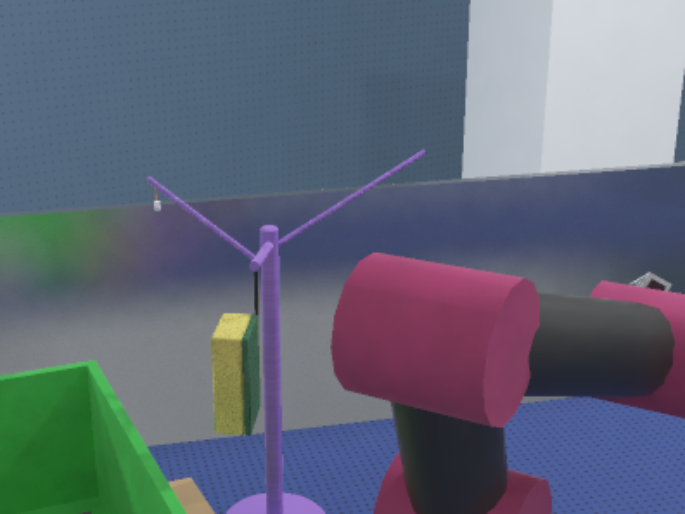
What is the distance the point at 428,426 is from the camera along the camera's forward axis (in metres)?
0.770

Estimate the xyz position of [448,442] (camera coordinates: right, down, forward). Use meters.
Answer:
(0.076, 0.133, 0.775)

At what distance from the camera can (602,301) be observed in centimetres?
86.8

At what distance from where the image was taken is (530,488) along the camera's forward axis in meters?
0.838

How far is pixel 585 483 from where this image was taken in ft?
4.192

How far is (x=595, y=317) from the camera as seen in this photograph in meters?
0.836

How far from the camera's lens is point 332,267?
1.666 m

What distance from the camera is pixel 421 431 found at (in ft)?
2.547

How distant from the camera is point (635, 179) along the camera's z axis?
5.771 feet

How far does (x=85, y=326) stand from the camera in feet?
5.206
